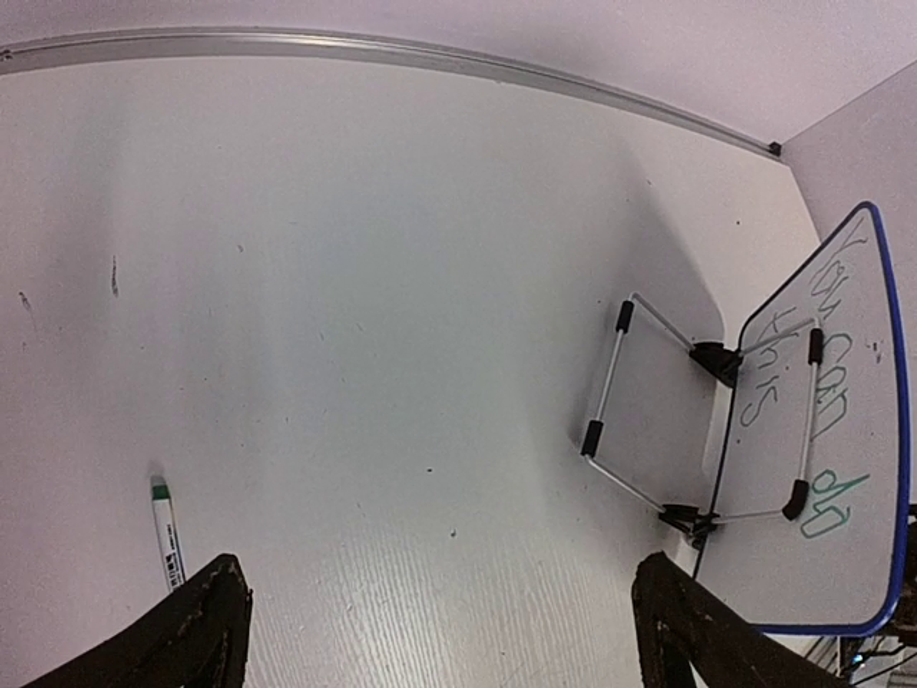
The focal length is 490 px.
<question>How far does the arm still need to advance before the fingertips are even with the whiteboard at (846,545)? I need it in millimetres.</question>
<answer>61</answer>
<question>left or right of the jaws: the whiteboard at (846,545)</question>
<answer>right</answer>
